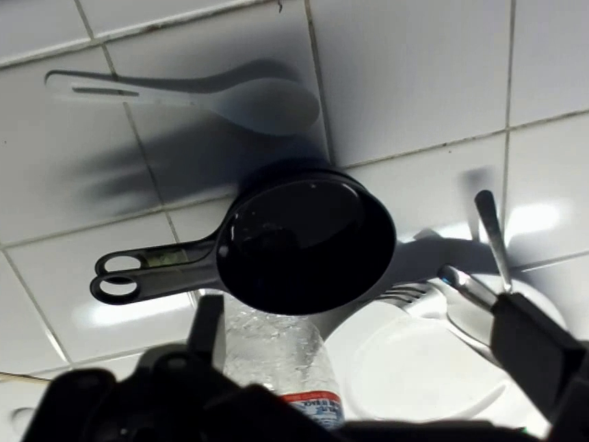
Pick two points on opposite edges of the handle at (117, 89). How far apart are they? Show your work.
True size: about 8.8 cm
Endpoints: (45, 84), (205, 97)
Size in the image = sqrt((205 - 45)^2 + (97 - 84)^2) = 161 px
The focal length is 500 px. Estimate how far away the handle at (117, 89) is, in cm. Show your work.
Depth = focal length * true size / size in the image = 500 * 8.8 / 161 = 27.3 cm
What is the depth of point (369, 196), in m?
0.28
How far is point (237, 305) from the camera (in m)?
0.37
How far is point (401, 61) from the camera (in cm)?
28.8
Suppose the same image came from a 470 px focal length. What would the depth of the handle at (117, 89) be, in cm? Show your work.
Depth = focal length * true size / size in the image = 470 * 8.8 / 161 = 25.7 cm
